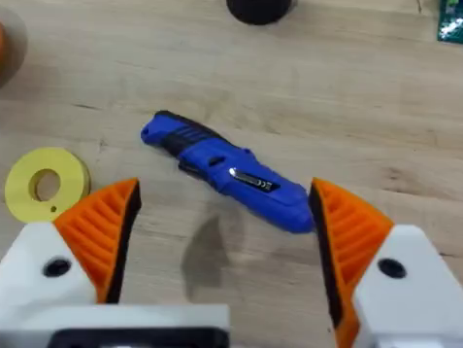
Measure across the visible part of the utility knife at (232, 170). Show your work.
Real size: about 5.4 cm
Opposite edges: (219, 193), (245, 149)
Size in pixels = sqrt((245 - 219)^2 + (193 - 149)^2) = 51 px
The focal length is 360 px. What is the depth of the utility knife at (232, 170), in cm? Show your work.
Depth = focal length * real size / size in pixels = 360 * 5.4 / 51 = 38.1 cm
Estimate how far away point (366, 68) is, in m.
0.42
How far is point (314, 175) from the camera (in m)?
0.39
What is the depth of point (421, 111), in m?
0.40
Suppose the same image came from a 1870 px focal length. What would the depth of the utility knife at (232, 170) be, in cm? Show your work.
Depth = focal length * real size / size in pixels = 1870 * 5.4 / 51 = 198.0 cm
